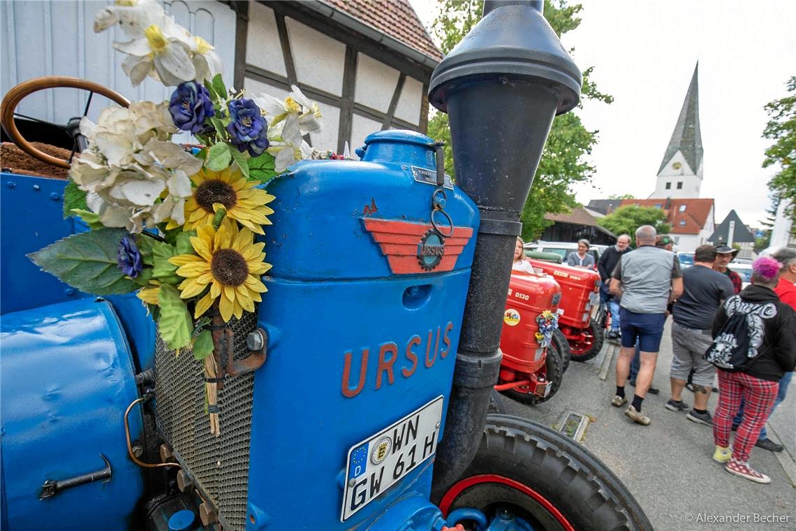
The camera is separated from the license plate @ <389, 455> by 1233mm.
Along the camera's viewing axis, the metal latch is 1171mm out.
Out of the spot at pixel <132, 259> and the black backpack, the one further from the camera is the black backpack.
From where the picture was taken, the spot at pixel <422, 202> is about 1176mm away.
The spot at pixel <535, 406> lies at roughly 3399mm from the camera.
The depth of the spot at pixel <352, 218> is 1068mm.
